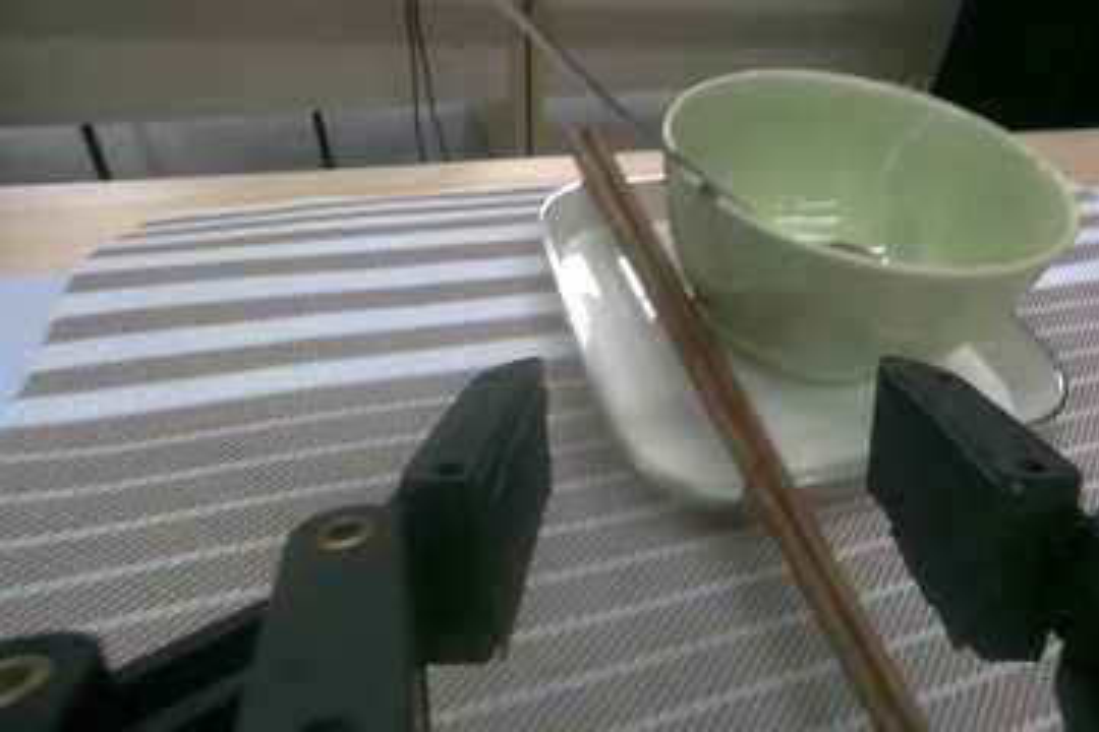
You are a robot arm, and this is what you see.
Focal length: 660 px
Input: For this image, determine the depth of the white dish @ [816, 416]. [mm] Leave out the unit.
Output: 205
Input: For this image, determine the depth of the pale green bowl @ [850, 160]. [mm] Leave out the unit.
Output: 243
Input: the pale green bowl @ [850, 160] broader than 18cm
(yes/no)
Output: No.
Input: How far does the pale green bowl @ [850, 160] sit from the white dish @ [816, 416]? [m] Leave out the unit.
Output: 0.102
